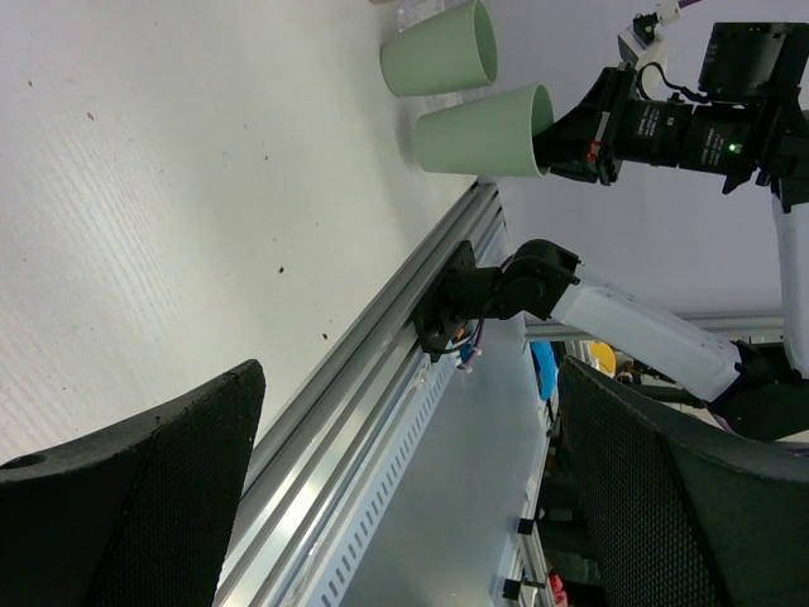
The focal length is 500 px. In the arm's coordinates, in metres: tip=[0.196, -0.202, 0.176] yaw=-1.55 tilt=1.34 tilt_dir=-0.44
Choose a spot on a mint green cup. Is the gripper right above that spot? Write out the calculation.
Mint green cup: pixel (445, 53)
Spot straight below the gripper: (86, 378)
Offset right in the picture ≈ 0.247 m
Offset up in the picture ≈ 0.308 m
Picture right, in the arm's axes = (cos(yaw), sin(yaw)) = (cos(-1.55), sin(-1.55)) = (0.021, -1.000)
Picture up, in the arm's axes = (-sin(yaw), cos(yaw)) = (1.000, 0.021)
Move = offset right × picture right + offset up × picture up = 0.247 × (0.021, -1.000) + 0.308 × (1.000, 0.021) = (0.313, -0.241) m
Target = tip + move = (0.196, -0.202) + (0.313, -0.241) = (0.509, -0.443) m
Length of the move = √(0.313² + (-0.241)²) = 0.395 m
Lined up (within 0.02 m)? 0.395 ≥ 0.02, so no
